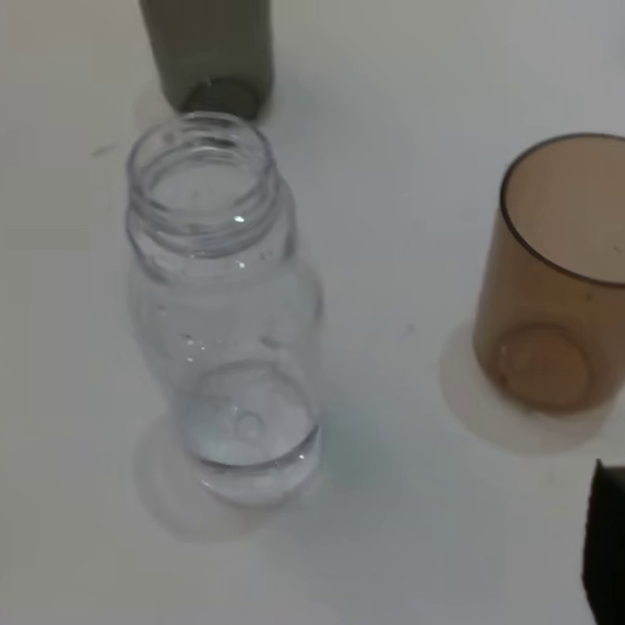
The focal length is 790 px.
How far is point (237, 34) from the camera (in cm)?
40.1
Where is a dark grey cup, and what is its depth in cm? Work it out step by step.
Pixel: (207, 54)
Endpoints: (154, 60), (272, 60)
Span in pixels = 272 - 154 = 118 px
Real span ≈ 6.3 cm
Distance from the camera = focal length * real span / span in pixels = 790 * 6.3 / 118 = 42.2 cm
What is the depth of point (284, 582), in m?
0.302
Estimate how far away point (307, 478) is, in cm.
32.5
